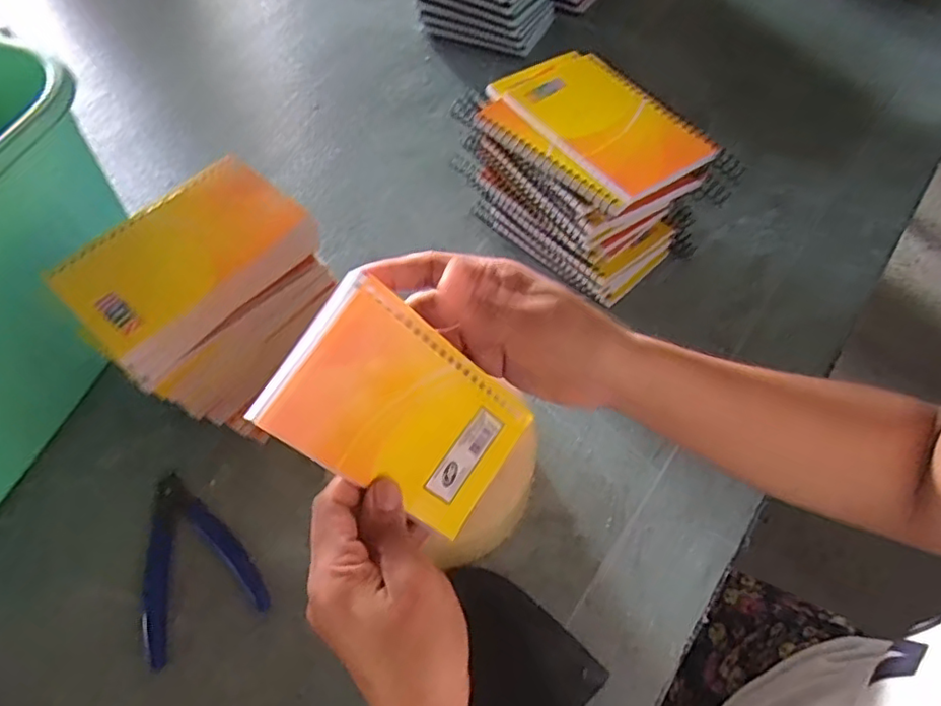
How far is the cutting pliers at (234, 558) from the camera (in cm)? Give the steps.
Edges: (165, 475), (165, 665)
Real span across the line of sight ≈ 12.0 cm
Apparent span = 665 - 475 = 190 px
Focal length ≈ 620 px
Distance from the camera = focal length * real span / apparent span = 620 * 12.0 / 190 = 39.2 cm
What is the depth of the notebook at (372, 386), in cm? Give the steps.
Edges: (300, 338), (499, 471)
Real span across the line of sight ≈ 11.8 cm
Apparent span = sqrt((499 - 300)^2 + (471 - 338)^2) = 239 px
Distance from the camera = focal length * real span / apparent span = 620 * 11.8 / 239 = 30.6 cm
